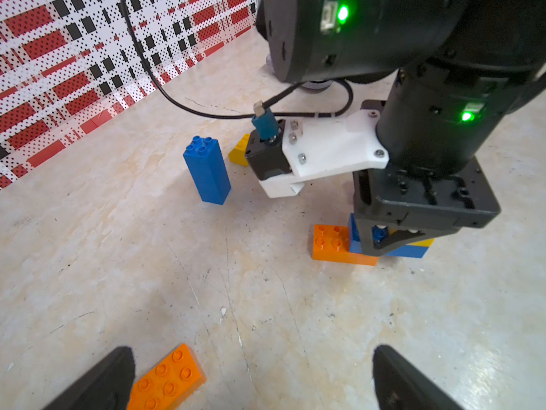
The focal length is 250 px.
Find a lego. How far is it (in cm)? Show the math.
Position in the image: (173, 379)
Opposite edges: (144, 375), (174, 409)
Apparent span = √((174 − 144)² + (409 − 375)²) = 45 px
Physical span ≈ 3.5 cm
Distance = focal length × physical span ÷ apparent span = 250 × 3.5 ÷ 45 = 19.4 cm
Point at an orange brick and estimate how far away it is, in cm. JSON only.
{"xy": [331, 242], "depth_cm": 25.6}
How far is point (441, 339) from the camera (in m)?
0.209
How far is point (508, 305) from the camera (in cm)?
21.6
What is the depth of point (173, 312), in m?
0.257
